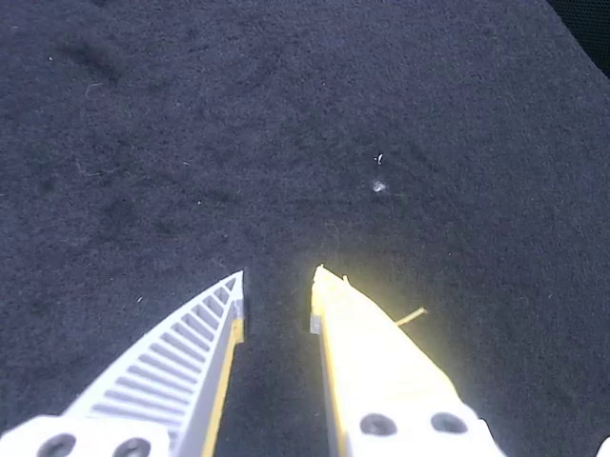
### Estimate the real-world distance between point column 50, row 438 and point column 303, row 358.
0.124 metres

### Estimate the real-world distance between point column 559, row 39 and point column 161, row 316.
0.375 metres

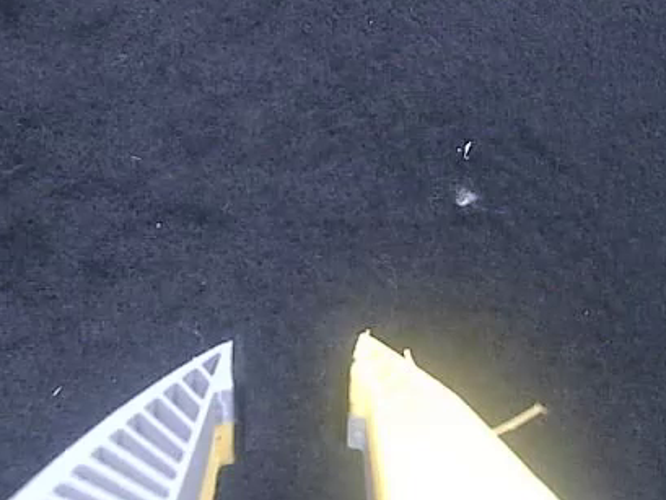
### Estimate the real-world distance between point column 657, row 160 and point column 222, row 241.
0.170 metres

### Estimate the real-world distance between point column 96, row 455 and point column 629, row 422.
0.173 metres

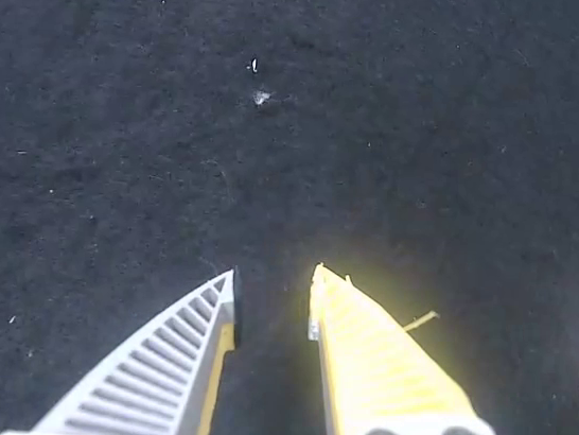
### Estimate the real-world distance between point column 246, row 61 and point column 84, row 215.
0.102 metres

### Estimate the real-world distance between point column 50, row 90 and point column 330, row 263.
0.137 metres

